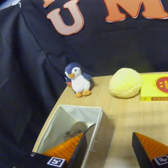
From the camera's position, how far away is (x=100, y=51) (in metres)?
0.729

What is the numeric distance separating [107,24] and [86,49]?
0.286 m

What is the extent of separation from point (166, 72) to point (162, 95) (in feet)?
0.963

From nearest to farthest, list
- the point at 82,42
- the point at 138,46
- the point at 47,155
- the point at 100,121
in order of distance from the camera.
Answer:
the point at 47,155 < the point at 100,121 < the point at 138,46 < the point at 82,42

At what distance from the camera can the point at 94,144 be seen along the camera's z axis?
240 mm

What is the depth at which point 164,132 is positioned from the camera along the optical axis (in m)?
0.270

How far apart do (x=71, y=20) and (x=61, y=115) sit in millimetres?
701

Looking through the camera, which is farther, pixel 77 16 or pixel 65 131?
pixel 77 16

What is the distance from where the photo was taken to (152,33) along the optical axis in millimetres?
441

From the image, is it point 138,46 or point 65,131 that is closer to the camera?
point 65,131

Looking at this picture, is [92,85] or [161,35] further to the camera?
[92,85]

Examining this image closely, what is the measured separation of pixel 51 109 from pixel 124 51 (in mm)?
992

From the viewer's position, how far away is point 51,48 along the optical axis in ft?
3.082

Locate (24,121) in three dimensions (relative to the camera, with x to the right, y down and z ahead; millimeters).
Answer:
(-551, 348, 769)

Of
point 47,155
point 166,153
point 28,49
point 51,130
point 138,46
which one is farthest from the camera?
point 28,49

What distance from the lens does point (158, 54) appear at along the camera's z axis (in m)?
0.505

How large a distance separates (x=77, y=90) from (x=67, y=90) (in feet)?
0.650

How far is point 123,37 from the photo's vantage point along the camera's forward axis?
1.841ft

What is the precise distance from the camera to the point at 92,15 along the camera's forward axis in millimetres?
537

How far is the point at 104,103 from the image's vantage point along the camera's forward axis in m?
0.549

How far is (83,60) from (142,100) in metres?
0.626

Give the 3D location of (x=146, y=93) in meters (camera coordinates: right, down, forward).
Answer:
(0.290, 0.047, 0.426)

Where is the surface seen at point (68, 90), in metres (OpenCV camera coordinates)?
(-0.118, 0.057, 0.807)
